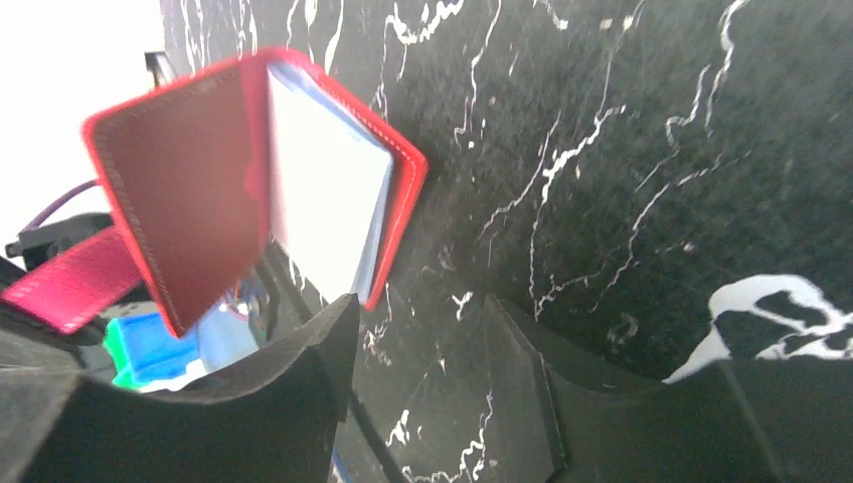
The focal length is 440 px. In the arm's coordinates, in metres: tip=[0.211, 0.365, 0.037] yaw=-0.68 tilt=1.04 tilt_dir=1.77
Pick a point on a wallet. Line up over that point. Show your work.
Wallet: pixel (179, 141)
Where the gripper would land: (469, 286)
Error right in the picture: about -0.057 m
Error up in the picture: about 0.053 m
Picture right, in the arm's axes = (cos(yaw), sin(yaw)) = (cos(-0.68), sin(-0.68)) = (0.778, -0.629)
Picture up, in the arm's axes = (-sin(yaw), cos(yaw)) = (0.629, 0.778)
Move = error right * picture right + error up * picture up = -0.057 * (0.778, -0.629) + 0.053 * (0.629, 0.778) = (-0.011, 0.077) m
New position = tip + move = (0.211, 0.365) + (-0.011, 0.077) = (0.200, 0.442) m
Distance to move = sqrt((-0.011)^2 + 0.077^2) = 0.078 m
Lined up before the move (within 0.02 m)? 0.078 >= 0.02, so no
